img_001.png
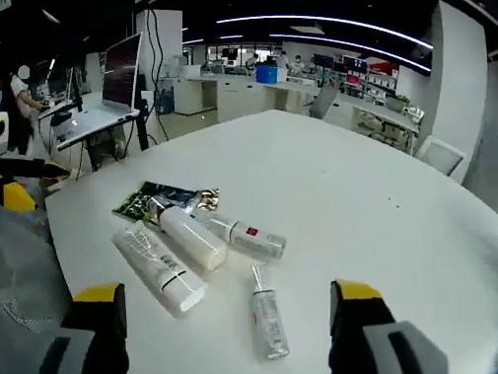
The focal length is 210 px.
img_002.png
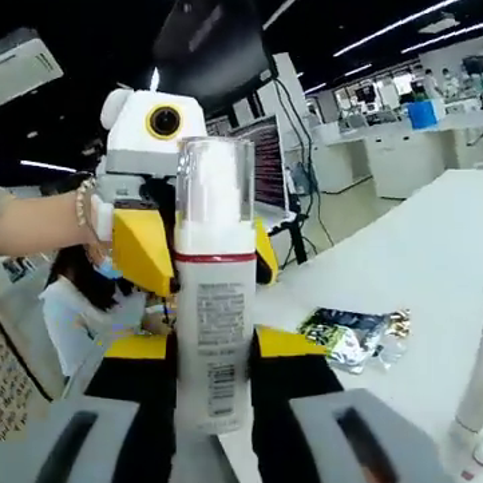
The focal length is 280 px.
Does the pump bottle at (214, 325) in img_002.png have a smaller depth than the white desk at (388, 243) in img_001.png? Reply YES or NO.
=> YES
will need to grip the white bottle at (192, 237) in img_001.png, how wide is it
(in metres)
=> 0.045
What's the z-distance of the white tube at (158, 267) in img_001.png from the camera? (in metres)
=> 0.245
